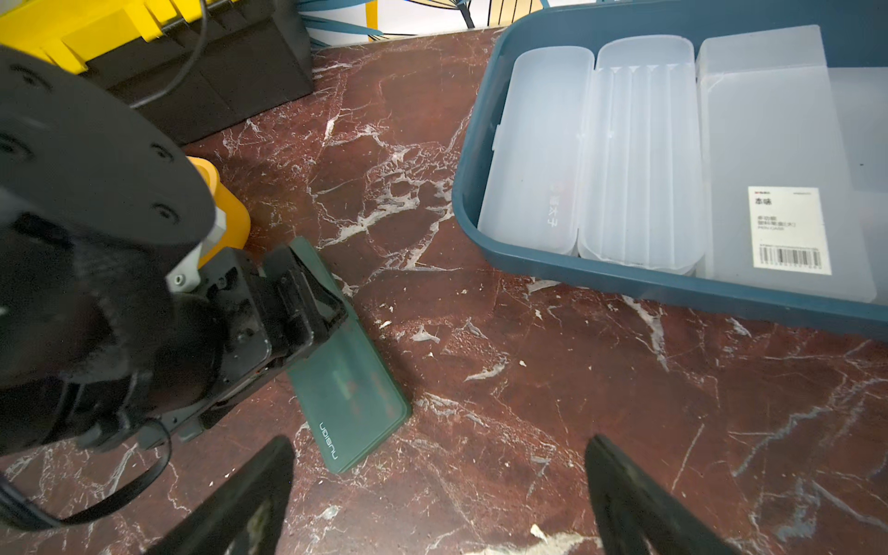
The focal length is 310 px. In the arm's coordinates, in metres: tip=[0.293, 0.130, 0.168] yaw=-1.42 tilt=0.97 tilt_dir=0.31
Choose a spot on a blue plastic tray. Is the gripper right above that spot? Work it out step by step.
Blue plastic tray: pixel (602, 24)
Spot straight below the gripper: (481, 451)
Error right in the image ≈ 0.135 m
Error up in the image ≈ 0.325 m
Image right, in the arm's axes = (cos(yaw), sin(yaw)) = (cos(-1.42), sin(-1.42)) = (0.150, -0.989)
Image up, in the arm's axes = (-sin(yaw), cos(yaw)) = (0.989, 0.150)
Move = error right × image right + error up × image up = 0.135 × (0.150, -0.989) + 0.325 × (0.989, 0.150) = (0.342, -0.085) m
Target = tip + move = (0.293, 0.130) + (0.342, -0.085) = (0.635, 0.045) m
Length of the move = √(0.342² + (-0.085)²) = 0.352 m
Lined up (within 0.02 m)? 0.352 ≥ 0.02, so no
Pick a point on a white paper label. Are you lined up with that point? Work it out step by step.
White paper label: pixel (784, 209)
Spot straight below the gripper: (481, 451)
Error right in the image ≈ 0.197 m
Error up in the image ≈ 0.125 m
Image right, in the arm's axes = (cos(yaw), sin(yaw)) = (cos(-1.42), sin(-1.42)) = (0.150, -0.989)
Image up, in the arm's axes = (-sin(yaw), cos(yaw)) = (0.989, 0.150)
Move = error right × image right + error up × image up = 0.197 × (0.150, -0.989) + 0.125 × (0.989, 0.150) = (0.153, -0.176) m
Target = tip + move = (0.293, 0.130) + (0.153, -0.176) = (0.446, -0.046) m
Length of the move = √(0.153² + (-0.176)²) = 0.233 m
Lined up (within 0.02 m)? 0.233 ≥ 0.02, so no
